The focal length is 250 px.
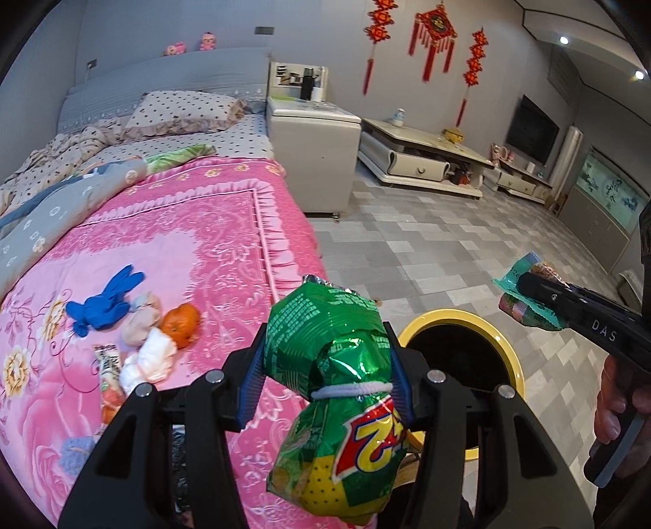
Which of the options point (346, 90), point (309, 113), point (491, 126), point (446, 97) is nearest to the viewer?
point (309, 113)

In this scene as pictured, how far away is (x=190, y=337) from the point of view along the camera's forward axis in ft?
0.851

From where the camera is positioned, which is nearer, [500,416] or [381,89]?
[500,416]

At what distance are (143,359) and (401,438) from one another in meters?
0.265

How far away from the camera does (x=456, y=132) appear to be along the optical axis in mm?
2235

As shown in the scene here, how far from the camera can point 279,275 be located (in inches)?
14.35

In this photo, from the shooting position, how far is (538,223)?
7.853ft

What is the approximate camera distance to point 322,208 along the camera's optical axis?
139.2 centimetres

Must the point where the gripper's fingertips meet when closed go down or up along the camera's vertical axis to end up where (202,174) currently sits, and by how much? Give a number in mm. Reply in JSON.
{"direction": "up", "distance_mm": 278}

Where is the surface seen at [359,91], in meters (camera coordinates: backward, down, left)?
(-1.921, -1.615, -0.302)

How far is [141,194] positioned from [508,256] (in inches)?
84.05

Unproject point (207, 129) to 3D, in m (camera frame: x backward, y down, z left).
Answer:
(-1.159, -0.770, 0.679)

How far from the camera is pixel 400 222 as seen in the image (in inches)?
61.65

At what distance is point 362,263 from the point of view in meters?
1.200

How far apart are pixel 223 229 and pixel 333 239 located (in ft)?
2.997

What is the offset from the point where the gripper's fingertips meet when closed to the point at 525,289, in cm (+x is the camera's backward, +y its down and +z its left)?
(-2.0, -1.5, -15.7)

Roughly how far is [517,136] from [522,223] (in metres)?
1.609

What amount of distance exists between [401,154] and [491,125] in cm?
195.5

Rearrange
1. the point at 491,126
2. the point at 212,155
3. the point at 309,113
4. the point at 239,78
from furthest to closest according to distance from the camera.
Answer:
1. the point at 491,126
2. the point at 239,78
3. the point at 309,113
4. the point at 212,155

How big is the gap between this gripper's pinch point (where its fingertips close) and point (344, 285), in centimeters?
95.1

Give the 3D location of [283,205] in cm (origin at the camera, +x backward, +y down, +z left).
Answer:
(-51.1, -12.3, 9.0)

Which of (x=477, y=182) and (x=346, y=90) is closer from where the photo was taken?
(x=346, y=90)

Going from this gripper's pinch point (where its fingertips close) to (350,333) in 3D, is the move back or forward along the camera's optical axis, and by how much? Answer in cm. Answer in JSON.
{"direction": "back", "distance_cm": 4.5}

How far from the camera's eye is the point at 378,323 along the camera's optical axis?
0.317 ft

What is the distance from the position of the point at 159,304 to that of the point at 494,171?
3697 millimetres

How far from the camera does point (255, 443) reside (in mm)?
180

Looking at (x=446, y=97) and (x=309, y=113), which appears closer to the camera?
(x=309, y=113)
